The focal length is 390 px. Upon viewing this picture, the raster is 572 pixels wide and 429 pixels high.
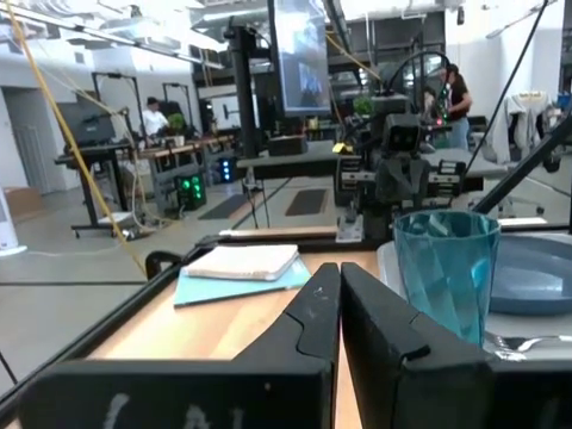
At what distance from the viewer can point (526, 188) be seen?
12.991 ft

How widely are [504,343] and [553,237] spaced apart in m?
0.307

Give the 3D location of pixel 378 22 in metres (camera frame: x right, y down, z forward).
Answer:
(1.166, -2.425, 4.810)

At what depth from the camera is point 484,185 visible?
1057 millimetres

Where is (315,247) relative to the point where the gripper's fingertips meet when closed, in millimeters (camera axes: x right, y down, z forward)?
(42, 44, 648)

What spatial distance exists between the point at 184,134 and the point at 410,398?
549.9 cm

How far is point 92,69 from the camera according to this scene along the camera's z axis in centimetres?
537.4

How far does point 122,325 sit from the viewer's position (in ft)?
1.832

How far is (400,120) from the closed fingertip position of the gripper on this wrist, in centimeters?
48.6

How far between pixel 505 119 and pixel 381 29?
2158 millimetres

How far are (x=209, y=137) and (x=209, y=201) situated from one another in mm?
915

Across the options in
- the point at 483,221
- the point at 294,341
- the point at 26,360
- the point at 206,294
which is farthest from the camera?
the point at 26,360

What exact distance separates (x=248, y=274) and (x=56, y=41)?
19.169 ft

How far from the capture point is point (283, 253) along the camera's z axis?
2.353ft

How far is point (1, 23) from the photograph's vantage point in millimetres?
5214

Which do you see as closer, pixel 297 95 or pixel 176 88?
pixel 297 95

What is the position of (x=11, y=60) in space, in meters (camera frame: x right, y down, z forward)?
(-3.886, -2.186, 5.665)

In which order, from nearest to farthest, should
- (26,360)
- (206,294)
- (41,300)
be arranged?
(206,294) < (26,360) < (41,300)

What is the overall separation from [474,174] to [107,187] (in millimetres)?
4867

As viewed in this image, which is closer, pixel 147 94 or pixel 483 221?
pixel 483 221

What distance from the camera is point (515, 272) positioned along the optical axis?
0.556 meters

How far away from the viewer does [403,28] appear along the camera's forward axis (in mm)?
4805

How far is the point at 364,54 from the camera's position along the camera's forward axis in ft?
15.968

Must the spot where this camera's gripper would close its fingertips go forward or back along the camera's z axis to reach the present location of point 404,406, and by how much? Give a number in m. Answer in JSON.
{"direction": "back", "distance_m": 0.050}

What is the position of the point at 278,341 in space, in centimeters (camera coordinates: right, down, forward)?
(-0.1, 2.1, 6.4)

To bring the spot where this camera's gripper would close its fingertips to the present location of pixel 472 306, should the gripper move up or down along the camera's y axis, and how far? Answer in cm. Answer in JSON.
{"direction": "down", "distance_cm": 5.7}

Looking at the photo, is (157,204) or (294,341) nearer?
(294,341)
